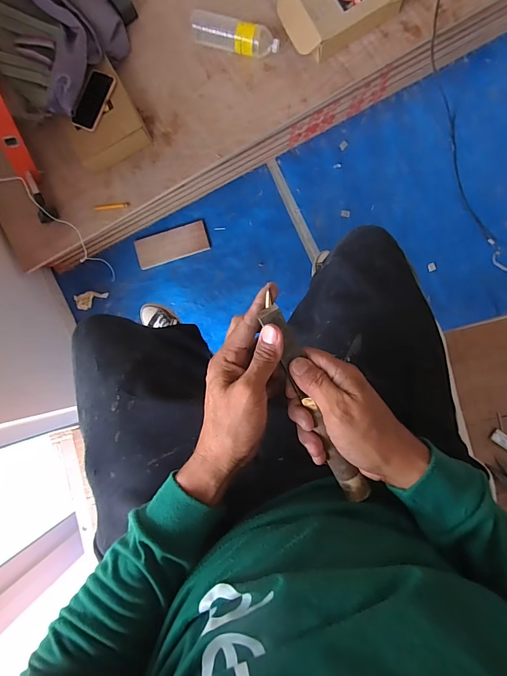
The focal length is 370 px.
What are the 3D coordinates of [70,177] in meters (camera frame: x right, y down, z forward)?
(-0.537, -0.470, 1.070)

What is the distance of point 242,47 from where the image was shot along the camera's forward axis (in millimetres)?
1006

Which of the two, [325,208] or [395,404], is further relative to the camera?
[325,208]

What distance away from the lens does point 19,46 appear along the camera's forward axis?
0.893m

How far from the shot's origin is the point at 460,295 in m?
1.206

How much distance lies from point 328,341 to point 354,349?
0.042 m

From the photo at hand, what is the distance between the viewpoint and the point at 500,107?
1.218 metres

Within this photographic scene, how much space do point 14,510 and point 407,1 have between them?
7.319 ft

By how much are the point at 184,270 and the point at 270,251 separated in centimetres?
31.0

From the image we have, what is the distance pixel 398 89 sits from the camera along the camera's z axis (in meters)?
1.219

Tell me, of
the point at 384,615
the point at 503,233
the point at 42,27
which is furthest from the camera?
the point at 503,233

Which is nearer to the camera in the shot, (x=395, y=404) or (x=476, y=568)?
(x=476, y=568)

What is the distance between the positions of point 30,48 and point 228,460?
3.692 ft

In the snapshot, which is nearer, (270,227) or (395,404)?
(395,404)

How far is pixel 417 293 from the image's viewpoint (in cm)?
47.0

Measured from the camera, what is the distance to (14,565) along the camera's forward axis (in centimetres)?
74.4

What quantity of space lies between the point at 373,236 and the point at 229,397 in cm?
34.1

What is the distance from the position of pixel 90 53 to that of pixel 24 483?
5.159 ft

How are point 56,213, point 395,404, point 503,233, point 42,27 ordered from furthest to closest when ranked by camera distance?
point 503,233 → point 56,213 → point 42,27 → point 395,404

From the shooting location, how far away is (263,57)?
1.032 metres

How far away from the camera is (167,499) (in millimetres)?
328

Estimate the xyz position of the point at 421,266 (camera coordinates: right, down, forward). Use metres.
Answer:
(0.561, -0.239, 1.216)

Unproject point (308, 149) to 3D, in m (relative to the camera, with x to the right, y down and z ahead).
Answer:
(0.191, -0.651, 1.263)
